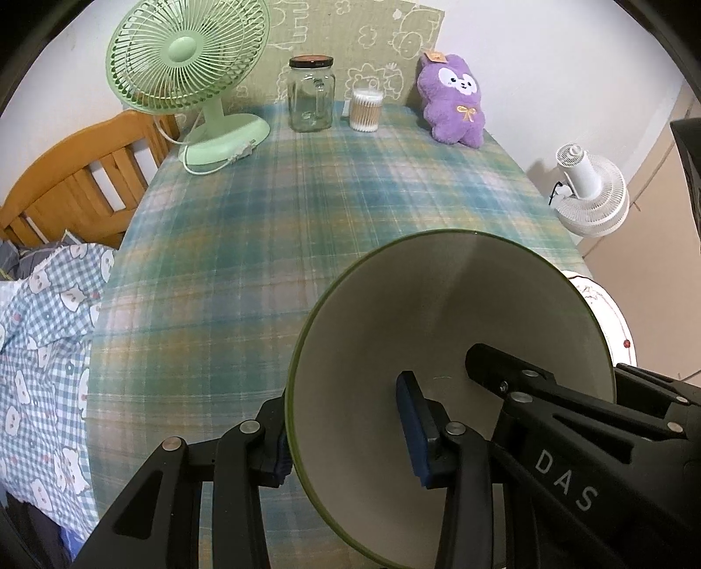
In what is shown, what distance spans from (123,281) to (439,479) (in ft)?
1.153

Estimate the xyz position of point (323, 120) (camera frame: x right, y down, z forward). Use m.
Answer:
(-0.052, -0.318, 0.380)

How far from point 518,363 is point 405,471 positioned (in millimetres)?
66

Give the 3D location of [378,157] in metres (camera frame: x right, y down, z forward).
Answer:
(0.039, -0.229, 0.370)

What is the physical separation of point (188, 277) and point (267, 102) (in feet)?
1.434

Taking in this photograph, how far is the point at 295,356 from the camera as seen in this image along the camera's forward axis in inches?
3.10

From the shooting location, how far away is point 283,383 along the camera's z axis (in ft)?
0.682

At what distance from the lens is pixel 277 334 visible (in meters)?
0.227

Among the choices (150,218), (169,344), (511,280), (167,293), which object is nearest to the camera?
(511,280)

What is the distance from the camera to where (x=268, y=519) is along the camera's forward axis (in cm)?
15.2

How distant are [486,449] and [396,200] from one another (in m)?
0.315

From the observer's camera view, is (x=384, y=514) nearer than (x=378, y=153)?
Yes

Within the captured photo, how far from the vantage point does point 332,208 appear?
30.4cm

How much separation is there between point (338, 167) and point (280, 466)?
1.215 feet

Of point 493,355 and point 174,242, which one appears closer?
point 493,355

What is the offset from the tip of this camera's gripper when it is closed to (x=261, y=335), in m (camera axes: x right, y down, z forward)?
(-0.080, -0.009, 0.094)

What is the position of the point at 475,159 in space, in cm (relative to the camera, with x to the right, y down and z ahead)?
(22.6, -27.2, 41.0)

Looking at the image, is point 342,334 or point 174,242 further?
point 174,242

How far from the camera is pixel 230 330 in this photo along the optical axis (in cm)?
22.3

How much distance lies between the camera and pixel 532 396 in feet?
0.216

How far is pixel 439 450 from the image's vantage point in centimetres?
6.9

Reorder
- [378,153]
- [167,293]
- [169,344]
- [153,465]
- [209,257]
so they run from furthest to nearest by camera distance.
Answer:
[378,153]
[209,257]
[167,293]
[169,344]
[153,465]

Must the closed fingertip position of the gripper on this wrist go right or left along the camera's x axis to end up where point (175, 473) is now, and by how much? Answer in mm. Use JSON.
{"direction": "left", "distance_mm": 47}

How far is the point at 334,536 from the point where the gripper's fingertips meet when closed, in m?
0.147

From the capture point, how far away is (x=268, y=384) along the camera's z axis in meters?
0.205

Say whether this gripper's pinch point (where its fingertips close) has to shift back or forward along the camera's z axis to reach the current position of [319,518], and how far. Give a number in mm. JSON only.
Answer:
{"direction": "forward", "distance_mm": 28}

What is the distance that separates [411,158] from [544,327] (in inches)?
14.60
